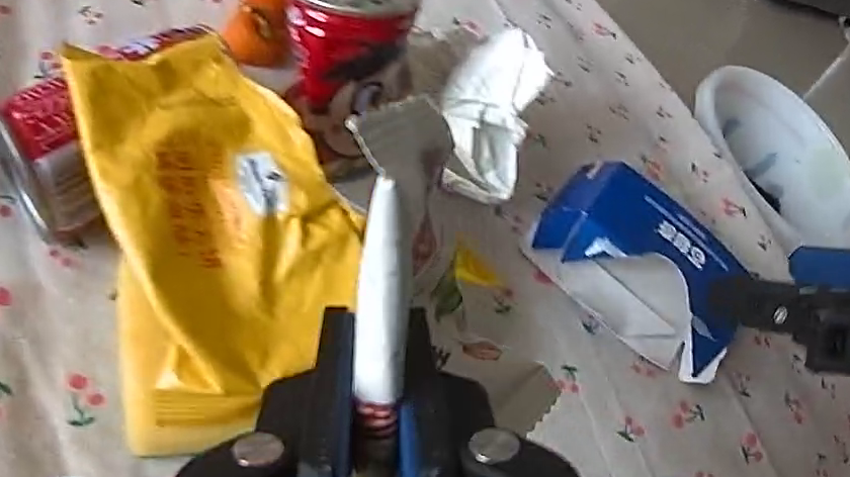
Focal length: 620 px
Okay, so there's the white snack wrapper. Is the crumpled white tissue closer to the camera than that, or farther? Farther.
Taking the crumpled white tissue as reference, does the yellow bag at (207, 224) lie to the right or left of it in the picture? Left.
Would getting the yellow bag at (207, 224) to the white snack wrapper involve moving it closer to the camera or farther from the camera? Closer.
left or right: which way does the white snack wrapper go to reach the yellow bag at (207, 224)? Left.
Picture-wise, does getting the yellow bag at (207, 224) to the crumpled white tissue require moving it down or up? Up.
